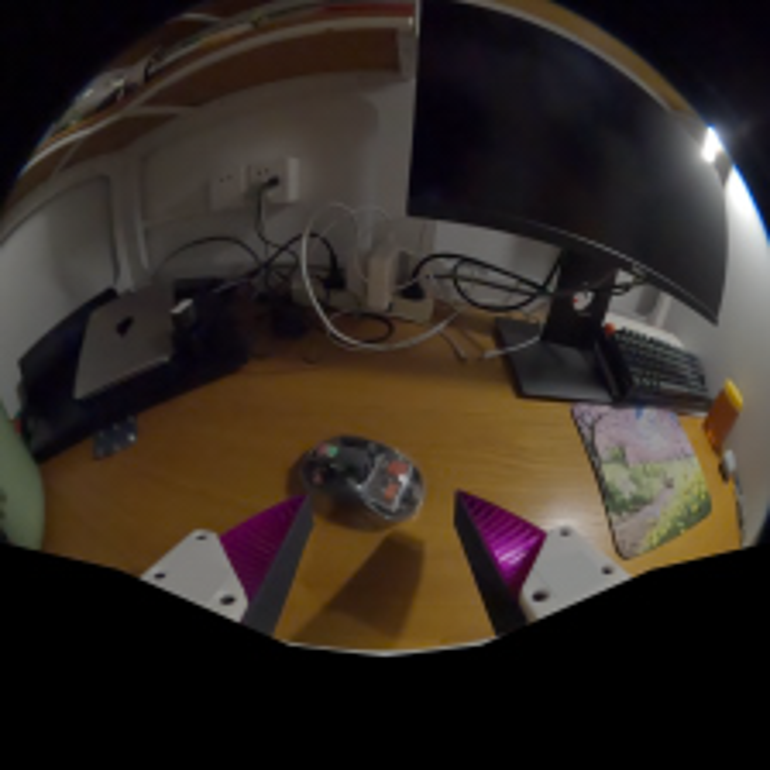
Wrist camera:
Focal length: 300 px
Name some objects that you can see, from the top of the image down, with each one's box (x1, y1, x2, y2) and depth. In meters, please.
- white wall socket: [248, 158, 299, 203], 0.391 m
- white wall socket: [210, 168, 244, 210], 0.404 m
- transparent computer mouse: [302, 437, 426, 522], 0.214 m

